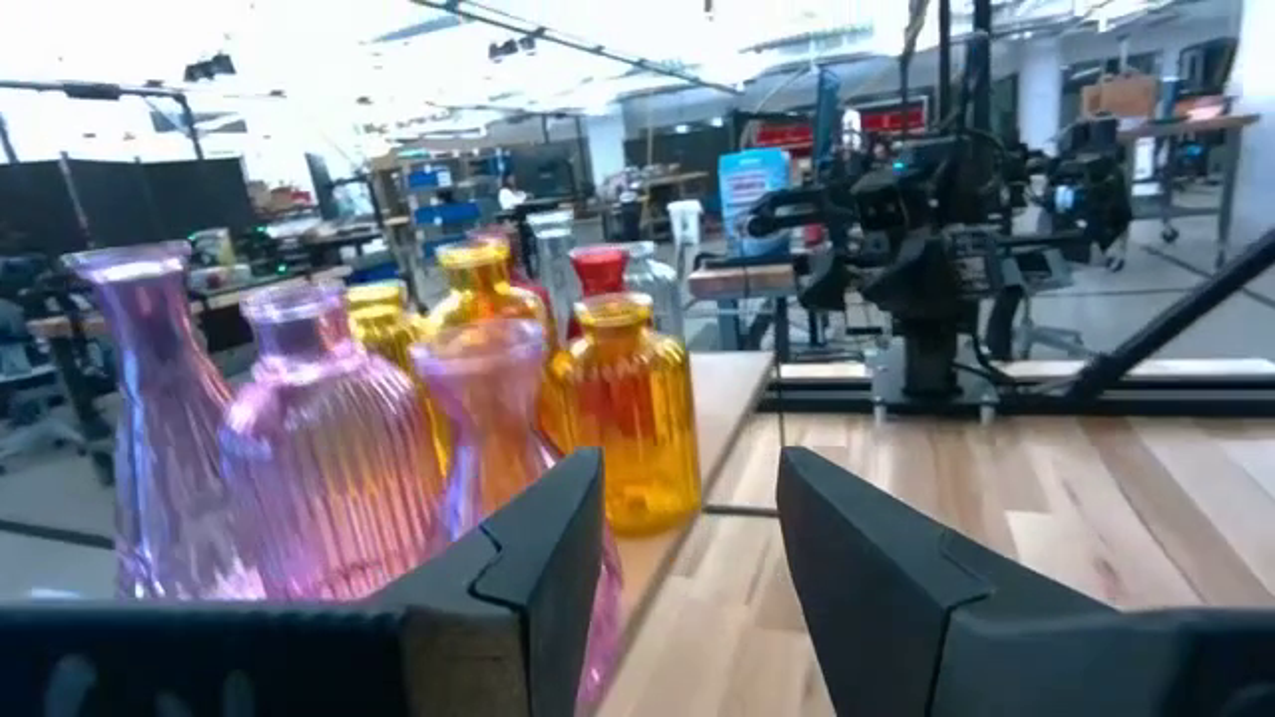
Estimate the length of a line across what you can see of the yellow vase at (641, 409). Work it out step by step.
True size ≈ 5.4 cm
Endpoints: (568, 428), (692, 397)
Apparent size = √((692 - 568)² + (428 - 397)²) = 128 px
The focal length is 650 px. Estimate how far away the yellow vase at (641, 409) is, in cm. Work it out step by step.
Depth = focal length · true size / apparent size = 650 · 5.4 / 128 = 27.4 cm
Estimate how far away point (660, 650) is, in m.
0.418
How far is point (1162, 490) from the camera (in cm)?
51.5
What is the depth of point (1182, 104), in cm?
449.1
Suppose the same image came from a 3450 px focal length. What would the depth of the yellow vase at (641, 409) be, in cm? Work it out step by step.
Depth = focal length · true size / apparent size = 3450 · 5.4 / 128 = 145.5 cm
